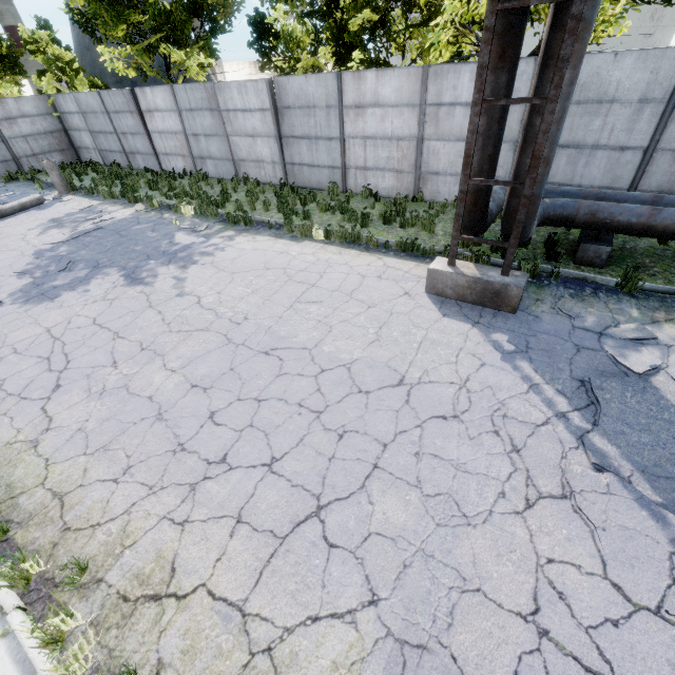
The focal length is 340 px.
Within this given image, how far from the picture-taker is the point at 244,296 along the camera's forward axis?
24.4ft

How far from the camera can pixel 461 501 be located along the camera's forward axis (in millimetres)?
3703

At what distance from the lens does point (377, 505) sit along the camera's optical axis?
3.72 metres

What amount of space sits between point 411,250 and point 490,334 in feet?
11.8

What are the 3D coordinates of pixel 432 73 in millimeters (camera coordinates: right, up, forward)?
(2711, 7504, 9586)

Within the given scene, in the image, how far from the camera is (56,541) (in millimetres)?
3639

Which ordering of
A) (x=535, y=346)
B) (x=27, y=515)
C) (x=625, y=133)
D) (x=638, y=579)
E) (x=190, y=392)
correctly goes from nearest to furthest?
(x=638, y=579), (x=27, y=515), (x=190, y=392), (x=535, y=346), (x=625, y=133)

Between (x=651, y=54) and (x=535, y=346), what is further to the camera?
(x=651, y=54)

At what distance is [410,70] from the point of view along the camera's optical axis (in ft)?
32.2

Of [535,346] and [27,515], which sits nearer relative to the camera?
[27,515]

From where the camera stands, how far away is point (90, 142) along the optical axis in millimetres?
20547

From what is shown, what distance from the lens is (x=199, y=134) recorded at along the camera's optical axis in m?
15.5

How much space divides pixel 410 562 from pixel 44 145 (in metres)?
28.8

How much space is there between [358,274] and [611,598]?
21.4 ft

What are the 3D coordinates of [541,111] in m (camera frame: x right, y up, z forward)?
(3.08, 3.41, 5.09)

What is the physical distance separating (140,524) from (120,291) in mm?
6086

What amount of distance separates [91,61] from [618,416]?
117 meters

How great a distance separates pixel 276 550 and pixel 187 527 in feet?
3.42

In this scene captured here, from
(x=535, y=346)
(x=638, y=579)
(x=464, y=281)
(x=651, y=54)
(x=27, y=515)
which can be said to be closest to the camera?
(x=638, y=579)

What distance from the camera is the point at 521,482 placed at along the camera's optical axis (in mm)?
3826

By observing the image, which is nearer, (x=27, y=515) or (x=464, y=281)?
(x=27, y=515)

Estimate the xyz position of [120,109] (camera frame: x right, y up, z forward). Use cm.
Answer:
(-1105, 1164, 1720)

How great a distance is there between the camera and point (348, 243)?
9.40 metres
